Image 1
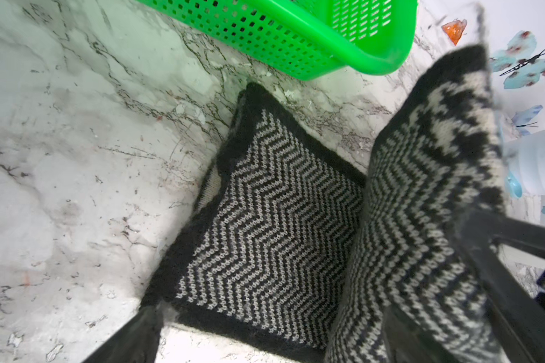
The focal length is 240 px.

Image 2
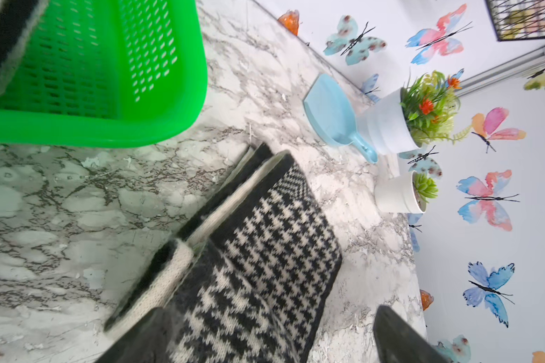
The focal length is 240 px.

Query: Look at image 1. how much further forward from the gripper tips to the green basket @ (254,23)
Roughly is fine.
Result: Roughly 154mm.
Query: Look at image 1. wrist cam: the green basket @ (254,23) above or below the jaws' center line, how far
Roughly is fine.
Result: Go 109mm up.
